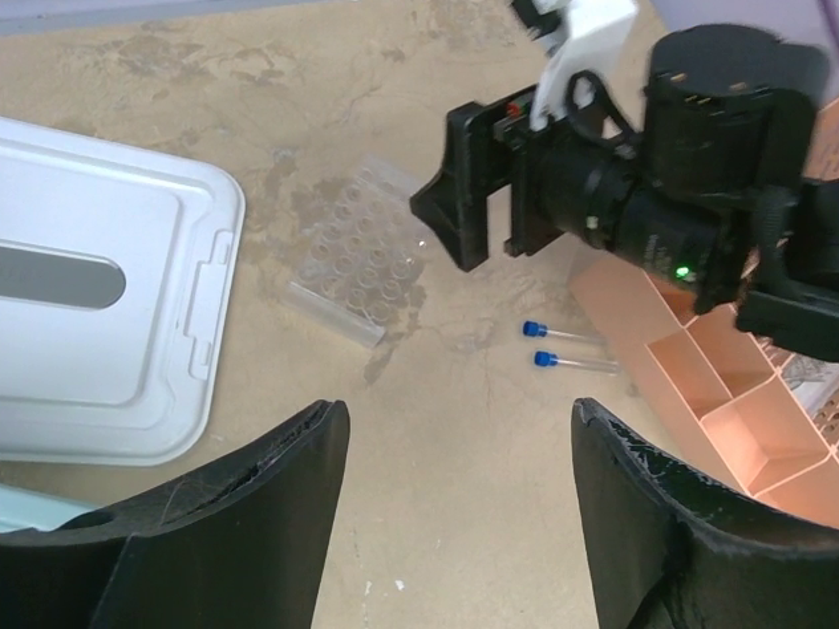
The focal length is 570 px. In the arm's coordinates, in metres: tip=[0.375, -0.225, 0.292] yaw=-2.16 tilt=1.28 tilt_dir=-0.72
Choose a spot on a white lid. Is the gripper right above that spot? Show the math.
White lid: pixel (78, 230)
Where the gripper would land: (314, 507)
Offset right in the image ≈ -0.170 m
Offset up in the image ≈ 0.161 m
Image right, in the arm's axes = (cos(yaw), sin(yaw)) = (cos(-2.16), sin(-2.16)) = (-0.556, -0.831)
Image up, in the arm's axes = (-sin(yaw), cos(yaw)) = (0.831, -0.556)
Move = offset right × image right + offset up × image up = -0.170 × (-0.556, -0.831) + 0.161 × (0.831, -0.556) = (0.228, 0.052) m
Goal = tip + move = (0.375, -0.225) + (0.228, 0.052) = (0.603, -0.173) m
Length of the move = √(0.228² + 0.052²) = 0.234 m
Lined up (within 0.02 m)? 0.234 ≥ 0.02, so no
